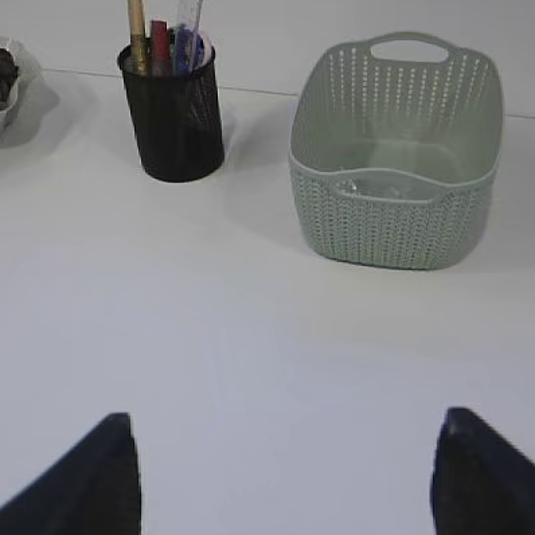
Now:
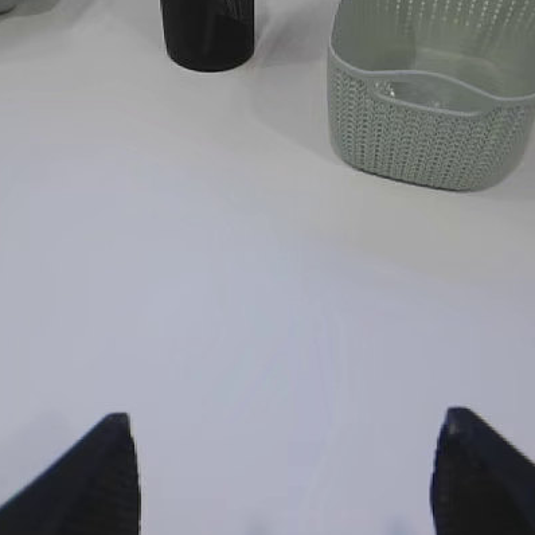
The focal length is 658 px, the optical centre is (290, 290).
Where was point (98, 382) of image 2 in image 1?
hidden
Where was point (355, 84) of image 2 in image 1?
[317, 184]
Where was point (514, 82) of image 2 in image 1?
[467, 163]
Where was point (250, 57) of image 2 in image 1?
[221, 164]
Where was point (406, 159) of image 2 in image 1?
[374, 245]
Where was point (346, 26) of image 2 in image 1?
[304, 130]
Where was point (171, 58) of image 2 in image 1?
[147, 173]
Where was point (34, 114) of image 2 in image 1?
[21, 239]
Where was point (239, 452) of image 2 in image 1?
out of view
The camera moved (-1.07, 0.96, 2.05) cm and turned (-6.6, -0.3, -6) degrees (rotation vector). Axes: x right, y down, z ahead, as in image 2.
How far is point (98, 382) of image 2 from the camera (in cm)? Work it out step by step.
In image 1: hidden, so can't triangulate
Estimated depth ≈ 37.3 cm
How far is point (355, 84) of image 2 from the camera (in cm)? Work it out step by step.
In image 1: (317, 184)
Lens distortion: small
With the camera's turn undone = (317, 184) rotated by (6.6, 0.3, 6) degrees = (336, 108)
Shift in y = 108 − 84 = 24 px
Pixels from centre = 108 − 290 = -182 px
Depth = (focal length × move down − pixels from centre × move ahead) ÷ shift = (658 × 0.96 − (-182) × 2.05) ÷ 24 = (631.68 − (-373.1)) ÷ 24 = 1004.78 ÷ 24 = 41.9 cm
